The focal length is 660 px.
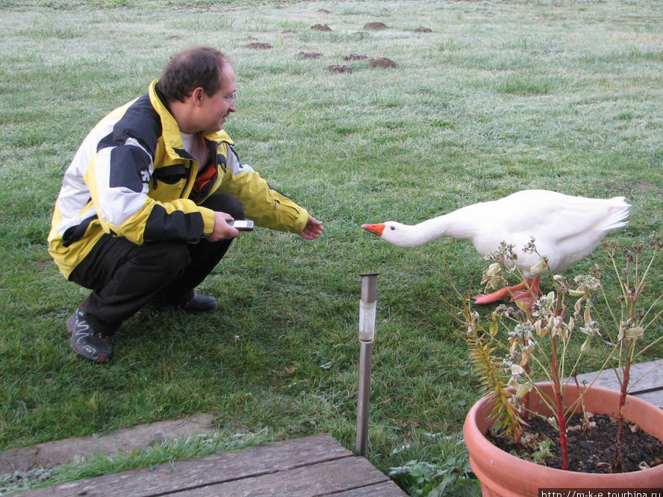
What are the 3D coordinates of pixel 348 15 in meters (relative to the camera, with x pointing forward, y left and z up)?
(17.18, -0.44, 6.09)

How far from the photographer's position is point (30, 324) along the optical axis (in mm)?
3423

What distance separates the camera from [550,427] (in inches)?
86.1

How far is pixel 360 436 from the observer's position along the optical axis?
2331 millimetres

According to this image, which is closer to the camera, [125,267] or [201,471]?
[201,471]

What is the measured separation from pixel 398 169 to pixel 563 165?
1654 millimetres

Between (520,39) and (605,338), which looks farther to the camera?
(520,39)

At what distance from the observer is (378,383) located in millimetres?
3073

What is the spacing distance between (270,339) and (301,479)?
137 centimetres

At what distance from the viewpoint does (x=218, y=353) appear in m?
3.27

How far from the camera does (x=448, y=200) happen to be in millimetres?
5462

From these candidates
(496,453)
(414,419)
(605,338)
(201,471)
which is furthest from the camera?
(605,338)

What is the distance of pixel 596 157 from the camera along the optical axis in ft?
21.9

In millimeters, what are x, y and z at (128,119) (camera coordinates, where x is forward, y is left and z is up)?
(2960, 912, 583)

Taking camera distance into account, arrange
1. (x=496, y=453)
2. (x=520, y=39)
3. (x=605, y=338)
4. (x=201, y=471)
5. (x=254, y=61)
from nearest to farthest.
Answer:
(x=496, y=453)
(x=201, y=471)
(x=605, y=338)
(x=254, y=61)
(x=520, y=39)

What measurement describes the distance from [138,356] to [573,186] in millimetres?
4229

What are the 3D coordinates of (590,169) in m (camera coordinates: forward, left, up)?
(6.26, -2.47, 0.75)

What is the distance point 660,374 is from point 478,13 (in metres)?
16.9

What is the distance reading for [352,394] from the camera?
299 cm

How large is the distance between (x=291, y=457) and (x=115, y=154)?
4.86ft

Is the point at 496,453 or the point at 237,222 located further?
the point at 237,222

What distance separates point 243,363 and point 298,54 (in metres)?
9.18

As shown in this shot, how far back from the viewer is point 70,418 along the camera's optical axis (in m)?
2.69
